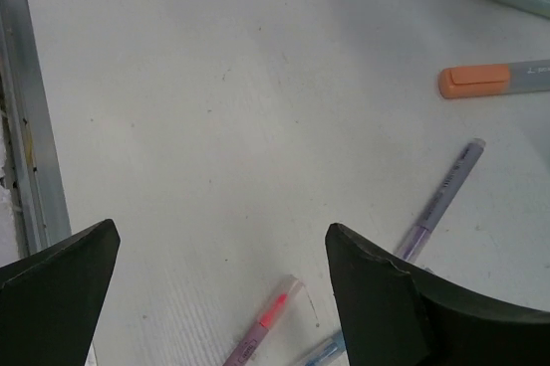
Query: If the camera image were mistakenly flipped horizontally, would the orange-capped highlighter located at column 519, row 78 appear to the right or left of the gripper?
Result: Left
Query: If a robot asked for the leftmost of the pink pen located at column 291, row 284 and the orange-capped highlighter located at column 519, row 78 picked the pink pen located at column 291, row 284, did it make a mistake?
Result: No
